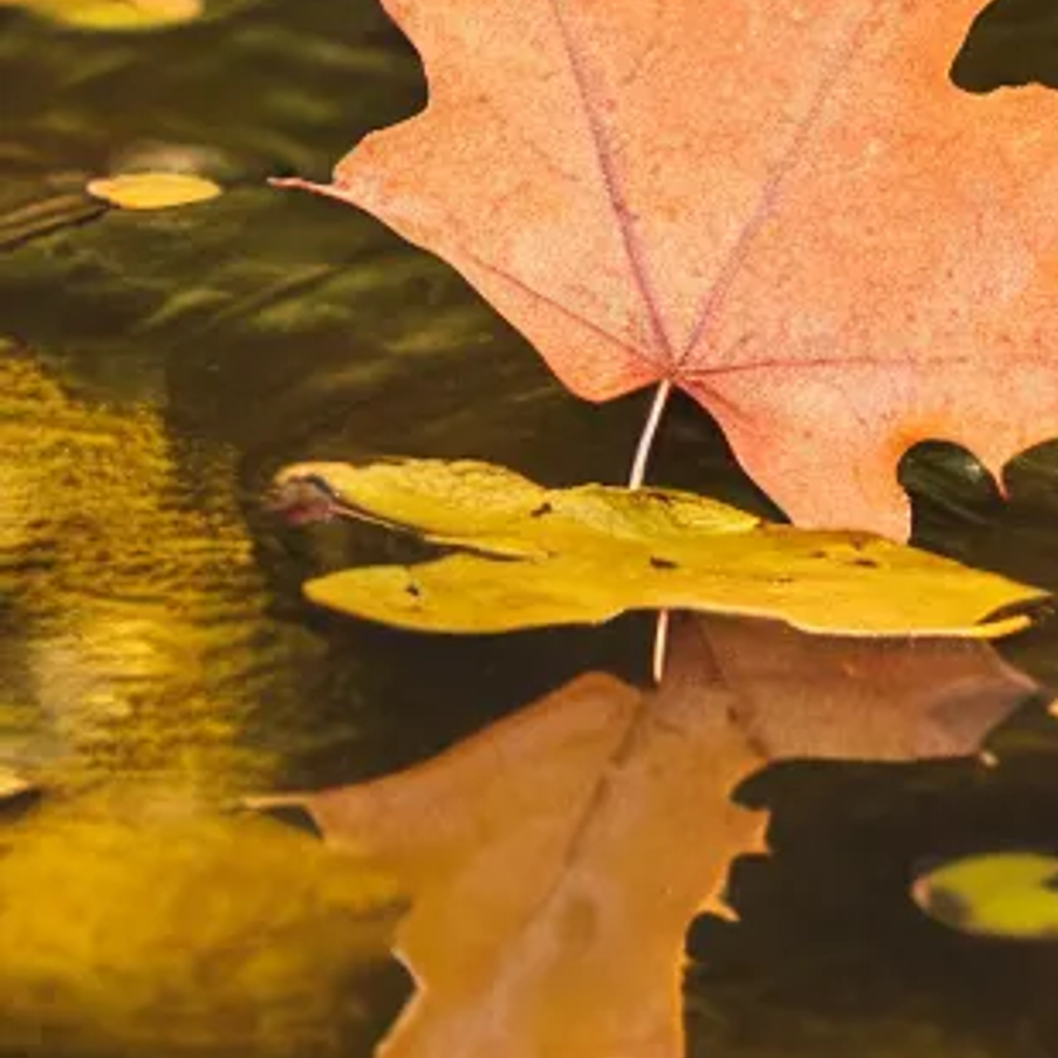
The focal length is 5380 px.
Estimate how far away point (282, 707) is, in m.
0.646
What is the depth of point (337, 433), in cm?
72.1
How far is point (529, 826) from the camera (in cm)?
61.8
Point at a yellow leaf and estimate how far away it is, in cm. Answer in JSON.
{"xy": [624, 556], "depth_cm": 67.3}
